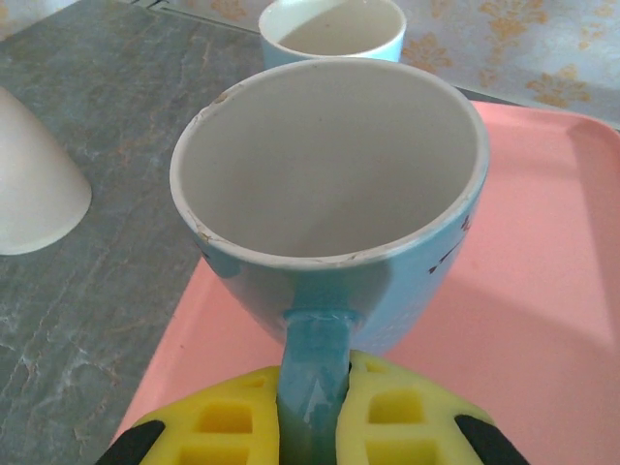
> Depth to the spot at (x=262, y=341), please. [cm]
I'd say 21.2 centimeters.
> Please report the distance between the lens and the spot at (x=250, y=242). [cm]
About 13.8 centimeters.
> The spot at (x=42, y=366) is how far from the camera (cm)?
Approximately 21.1 centimeters.
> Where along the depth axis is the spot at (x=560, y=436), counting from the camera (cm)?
The depth is 18.0 centimeters.
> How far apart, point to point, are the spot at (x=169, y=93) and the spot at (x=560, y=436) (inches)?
approx 15.2 inches
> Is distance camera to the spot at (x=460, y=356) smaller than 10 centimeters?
No.
